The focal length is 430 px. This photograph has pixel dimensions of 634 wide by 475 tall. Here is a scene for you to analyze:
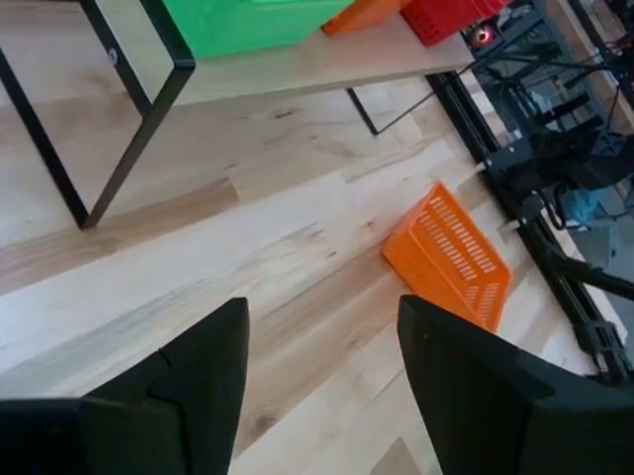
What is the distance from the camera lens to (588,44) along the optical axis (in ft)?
5.554

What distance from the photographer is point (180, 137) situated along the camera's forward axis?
0.379m

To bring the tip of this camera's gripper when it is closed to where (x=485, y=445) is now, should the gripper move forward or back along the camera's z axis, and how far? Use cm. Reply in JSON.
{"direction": "back", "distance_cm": 4.0}

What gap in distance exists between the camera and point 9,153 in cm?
28.3

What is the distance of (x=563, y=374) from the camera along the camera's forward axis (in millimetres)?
68

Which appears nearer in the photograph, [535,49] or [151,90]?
[151,90]

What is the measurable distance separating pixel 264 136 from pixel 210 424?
402mm

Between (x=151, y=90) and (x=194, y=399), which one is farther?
(x=151, y=90)

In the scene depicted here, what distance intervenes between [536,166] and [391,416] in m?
0.468

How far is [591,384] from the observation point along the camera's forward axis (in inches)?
2.54

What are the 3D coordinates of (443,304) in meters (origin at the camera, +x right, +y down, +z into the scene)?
(0.140, 0.075, 0.489)

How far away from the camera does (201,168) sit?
0.381 metres

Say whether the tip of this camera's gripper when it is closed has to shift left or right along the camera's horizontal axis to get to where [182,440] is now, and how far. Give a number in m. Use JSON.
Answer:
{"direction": "left", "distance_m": 0.020}

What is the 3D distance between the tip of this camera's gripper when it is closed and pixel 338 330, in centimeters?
31.1

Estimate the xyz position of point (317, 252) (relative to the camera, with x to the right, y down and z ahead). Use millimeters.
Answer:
(0, 15, 432)

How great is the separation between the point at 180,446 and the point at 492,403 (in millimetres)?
47

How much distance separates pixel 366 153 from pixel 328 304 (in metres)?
0.220

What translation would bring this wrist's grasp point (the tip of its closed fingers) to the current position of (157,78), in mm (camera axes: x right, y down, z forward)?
(-74, -93, 81)

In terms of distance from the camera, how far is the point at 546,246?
71.5 cm

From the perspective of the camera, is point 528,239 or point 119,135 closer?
point 119,135

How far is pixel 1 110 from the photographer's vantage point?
0.289m

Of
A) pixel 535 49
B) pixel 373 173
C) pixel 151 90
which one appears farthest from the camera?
pixel 535 49

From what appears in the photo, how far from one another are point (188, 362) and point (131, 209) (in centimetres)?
28.9

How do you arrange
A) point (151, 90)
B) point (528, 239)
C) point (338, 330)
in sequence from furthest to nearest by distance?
point (528, 239)
point (338, 330)
point (151, 90)

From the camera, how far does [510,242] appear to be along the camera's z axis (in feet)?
2.289

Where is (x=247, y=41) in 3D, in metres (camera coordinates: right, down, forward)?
(-0.039, -0.110, 0.238)

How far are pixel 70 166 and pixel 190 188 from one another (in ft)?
0.316
